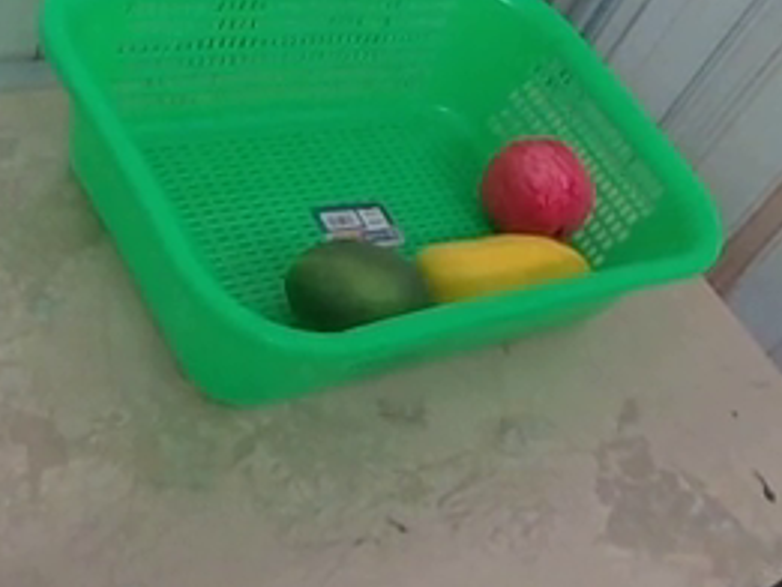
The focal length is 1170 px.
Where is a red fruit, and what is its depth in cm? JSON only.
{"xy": [540, 193], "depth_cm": 72.7}
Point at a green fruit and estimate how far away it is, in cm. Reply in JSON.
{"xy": [349, 283], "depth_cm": 60.4}
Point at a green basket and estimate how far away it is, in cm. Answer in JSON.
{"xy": [256, 97], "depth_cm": 72.8}
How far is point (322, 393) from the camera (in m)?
0.625
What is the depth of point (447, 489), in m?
0.625
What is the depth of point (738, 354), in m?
0.813
